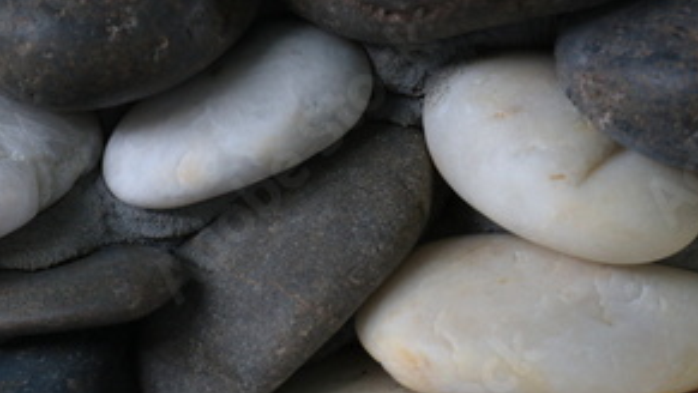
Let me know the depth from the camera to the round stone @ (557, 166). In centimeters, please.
About 34.5 centimeters.
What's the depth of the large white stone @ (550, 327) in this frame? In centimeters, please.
About 35.4 centimeters.
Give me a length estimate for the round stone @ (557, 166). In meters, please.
About 0.057 meters.
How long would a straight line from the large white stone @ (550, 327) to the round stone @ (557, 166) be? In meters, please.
About 0.032 meters.
